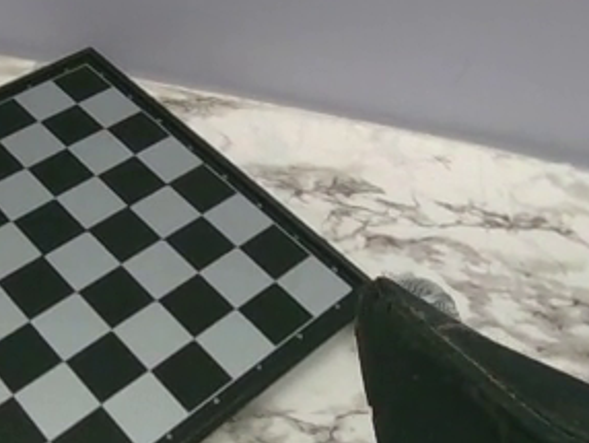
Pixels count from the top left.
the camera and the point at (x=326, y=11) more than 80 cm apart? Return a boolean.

False

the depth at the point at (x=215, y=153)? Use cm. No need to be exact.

60 cm

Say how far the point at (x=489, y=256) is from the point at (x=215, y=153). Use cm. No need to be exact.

21 cm

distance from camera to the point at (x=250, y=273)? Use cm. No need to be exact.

53 cm

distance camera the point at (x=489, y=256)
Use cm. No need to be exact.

61 cm

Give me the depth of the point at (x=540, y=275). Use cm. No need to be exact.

61 cm

